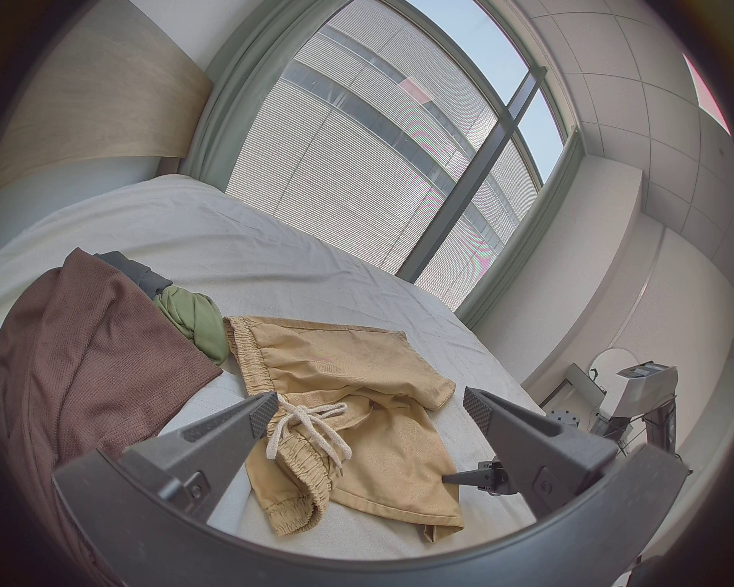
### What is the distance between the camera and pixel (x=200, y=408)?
13.9 centimetres

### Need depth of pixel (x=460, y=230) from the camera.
146.7 centimetres

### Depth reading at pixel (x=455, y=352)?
74.7 centimetres

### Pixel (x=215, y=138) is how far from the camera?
62.5 centimetres

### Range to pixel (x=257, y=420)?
6.7 centimetres

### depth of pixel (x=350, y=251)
134.0 centimetres

